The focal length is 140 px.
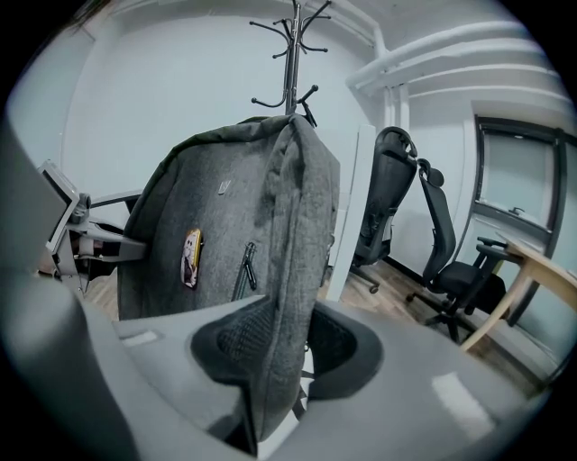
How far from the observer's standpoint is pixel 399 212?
127.4 cm

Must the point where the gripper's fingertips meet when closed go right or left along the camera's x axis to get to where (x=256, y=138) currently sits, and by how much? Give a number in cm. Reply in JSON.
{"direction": "left", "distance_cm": 3.6}

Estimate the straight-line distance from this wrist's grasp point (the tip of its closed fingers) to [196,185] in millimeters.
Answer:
186

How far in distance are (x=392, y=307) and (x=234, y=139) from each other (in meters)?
1.316

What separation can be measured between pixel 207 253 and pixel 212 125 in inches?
48.24

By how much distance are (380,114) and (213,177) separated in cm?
226.2

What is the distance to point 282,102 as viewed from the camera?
0.395 m

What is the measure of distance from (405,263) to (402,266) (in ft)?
0.173

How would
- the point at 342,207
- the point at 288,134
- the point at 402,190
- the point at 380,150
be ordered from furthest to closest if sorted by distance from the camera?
the point at 402,190, the point at 380,150, the point at 342,207, the point at 288,134

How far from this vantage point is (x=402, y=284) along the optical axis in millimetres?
1067

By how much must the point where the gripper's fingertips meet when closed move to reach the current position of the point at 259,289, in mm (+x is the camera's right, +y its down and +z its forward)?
(-22, 4, 13)

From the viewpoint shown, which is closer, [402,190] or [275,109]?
[402,190]

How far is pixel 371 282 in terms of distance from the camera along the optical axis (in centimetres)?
101.8

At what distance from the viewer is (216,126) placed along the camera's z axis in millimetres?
859

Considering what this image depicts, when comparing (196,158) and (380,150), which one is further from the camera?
(380,150)

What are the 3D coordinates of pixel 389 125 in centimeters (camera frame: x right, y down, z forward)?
(104.9, -109.1, 103.5)

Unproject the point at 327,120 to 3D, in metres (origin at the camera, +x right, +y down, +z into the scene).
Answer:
(0.378, -1.101, 1.137)

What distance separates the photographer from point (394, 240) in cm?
135.9

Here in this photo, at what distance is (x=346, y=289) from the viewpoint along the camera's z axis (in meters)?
1.039

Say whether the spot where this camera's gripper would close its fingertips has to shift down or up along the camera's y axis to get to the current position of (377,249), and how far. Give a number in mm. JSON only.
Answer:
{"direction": "down", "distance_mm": 79}

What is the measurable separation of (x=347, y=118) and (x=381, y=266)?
171.7 centimetres

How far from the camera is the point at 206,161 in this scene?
17.3cm

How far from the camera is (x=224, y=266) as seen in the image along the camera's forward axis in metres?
0.134

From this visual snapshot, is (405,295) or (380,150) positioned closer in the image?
(380,150)

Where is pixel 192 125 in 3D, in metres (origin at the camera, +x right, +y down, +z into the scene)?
(-0.774, -0.821, 0.785)

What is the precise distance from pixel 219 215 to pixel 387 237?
3.095 ft

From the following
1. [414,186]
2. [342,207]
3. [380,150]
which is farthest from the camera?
[414,186]
